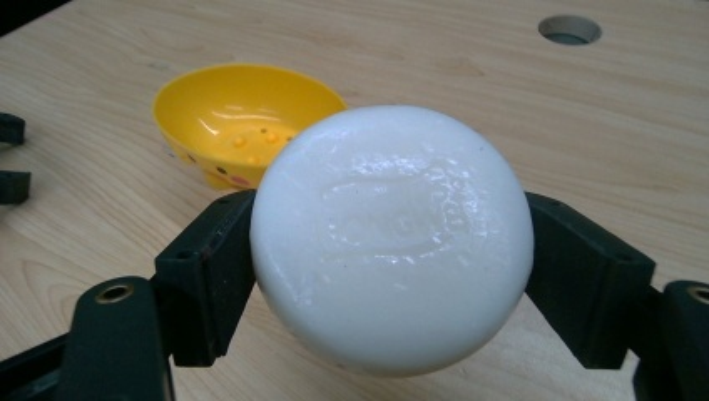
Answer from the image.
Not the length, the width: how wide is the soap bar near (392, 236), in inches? ~2.4 inches
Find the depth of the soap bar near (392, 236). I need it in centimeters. ~7.5 centimeters
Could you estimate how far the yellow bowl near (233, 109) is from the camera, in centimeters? ~23.1 centimeters
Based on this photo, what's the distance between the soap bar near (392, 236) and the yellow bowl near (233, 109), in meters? ~0.189 meters
